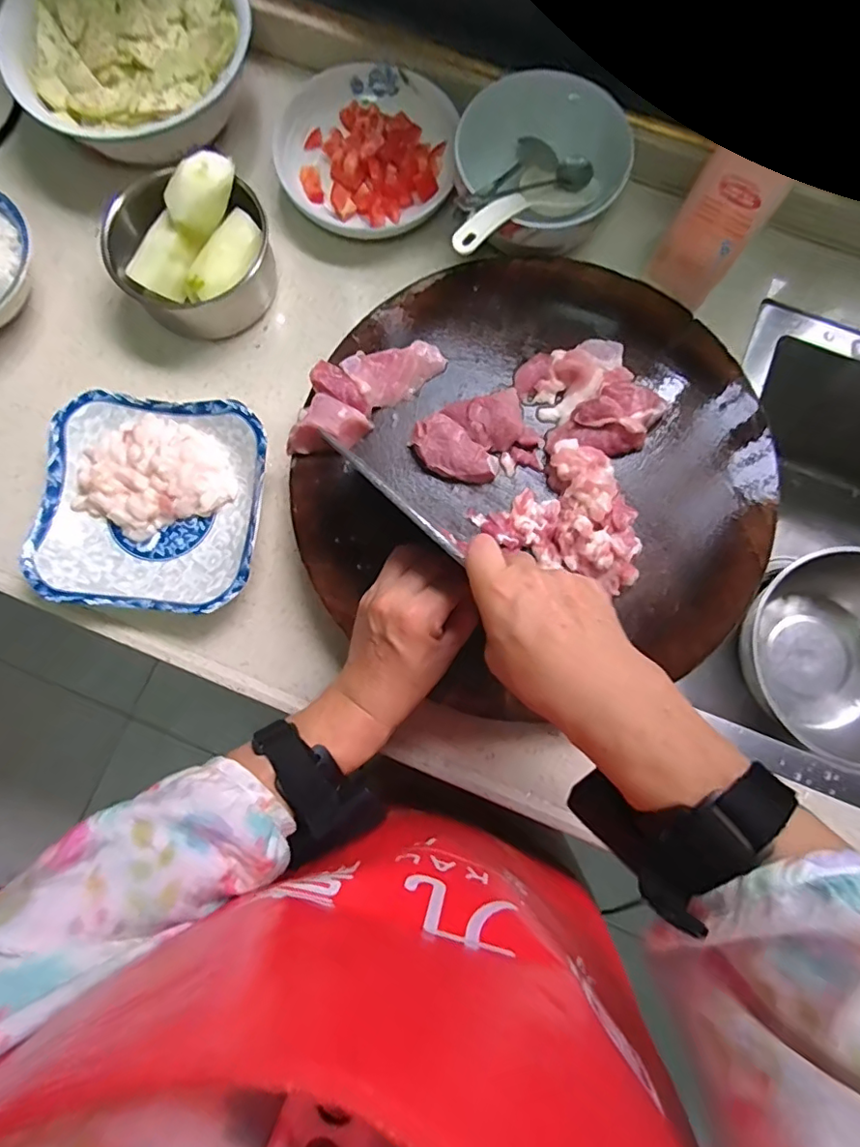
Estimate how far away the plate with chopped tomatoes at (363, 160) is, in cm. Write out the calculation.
Edge pixels: (272, 150), (453, 150)
Physical span ~ 17.4 cm
Span in pixels = 453 - 272 = 181 px
Focal length ~ 540 px
Depth = focal length * physical span / span in pixels = 540 * 17.4 / 181 = 51.9 cm
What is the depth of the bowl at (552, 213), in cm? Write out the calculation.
Edge pixels: (547, 69), (547, 254)
Physical span ~ 16.4 cm
Span in pixels = 254 - 69 = 185 px
Depth = focal length * physical span / span in pixels = 540 * 16.4 / 185 = 47.9 cm
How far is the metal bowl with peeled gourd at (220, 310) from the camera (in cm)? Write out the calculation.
Edge pixels: (100, 253), (274, 254)
Physical span ~ 15.3 cm
Span in pixels = sqrt((274 - 100)**2 + (254 - 253)**2) = 174 px
Depth = focal length * physical span / span in pixels = 540 * 15.3 / 174 = 47.5 cm
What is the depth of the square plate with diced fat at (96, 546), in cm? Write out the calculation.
Edge pixels: (36, 513), (260, 513)
Physical span ~ 18.9 cm
Span in pixels = 260 - 36 = 224 px
Depth = focal length * physical span / span in pixels = 540 * 18.9 / 224 = 45.6 cm
